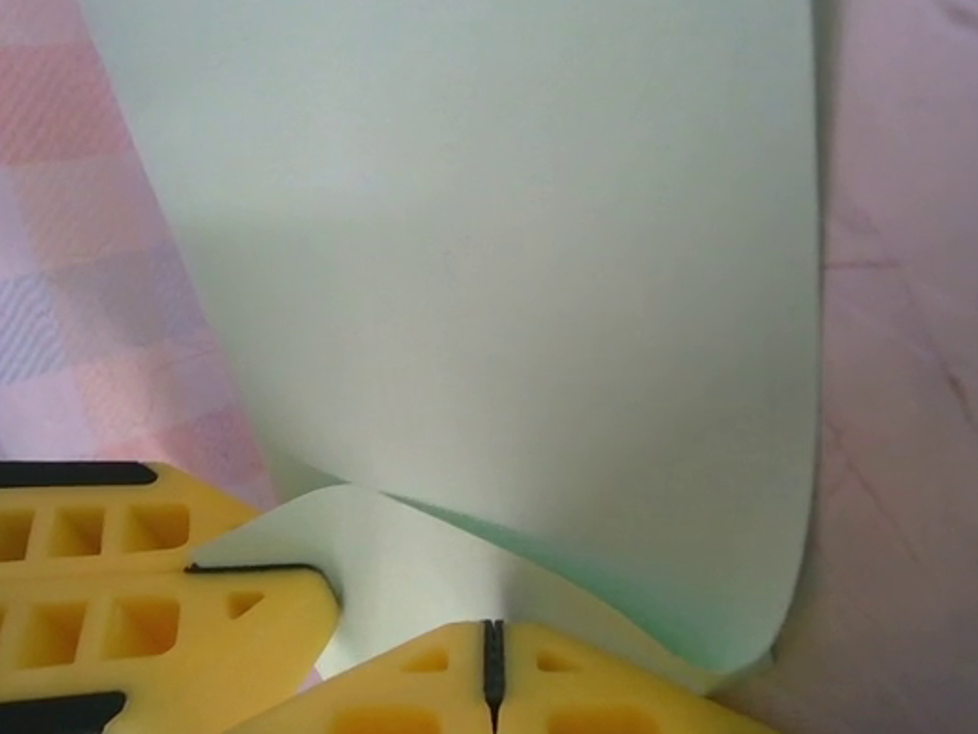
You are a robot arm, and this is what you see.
1. gripper-frame offset to the paper at pixel column 486, row 180? Use centimetres. Format: JSON Count right and down and forward as positive.
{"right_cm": -0.1, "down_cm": -5.8, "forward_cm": 0.8}
